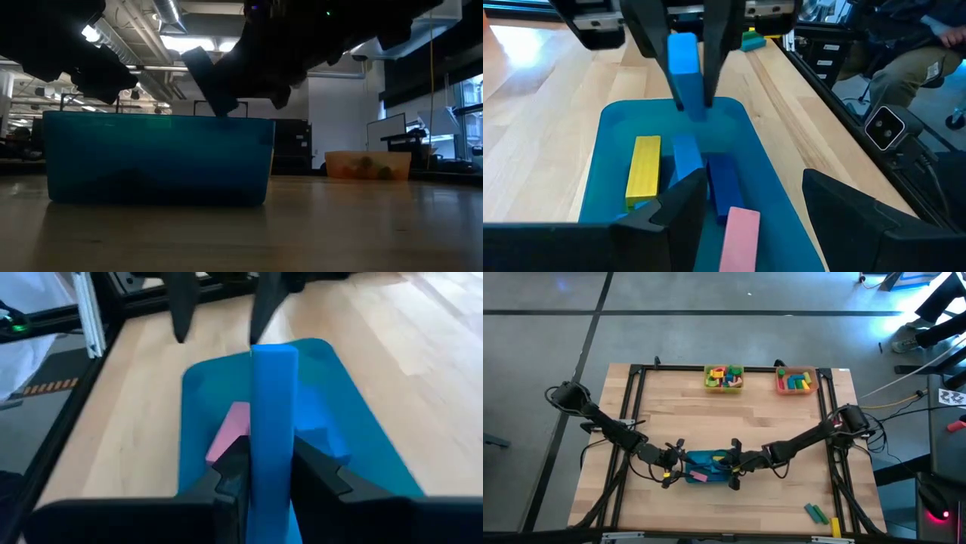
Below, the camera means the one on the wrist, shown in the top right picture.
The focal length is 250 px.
Query: Find the true width of the yellow bar near column 643, row 168.
Result: approximately 0.9in
Query: Along the viewing direction, how far away is the yellow bar near column 643, row 168?
Result: approximately 7.8in
Query: Depth estimate for the pink bar near column 738, row 235, please.
Result: approximately 6.8in
Query: Measure how far the pink bar near column 738, row 235 and the lighter blue bar near column 685, row 157 are from each other.
Result: approximately 3.1in
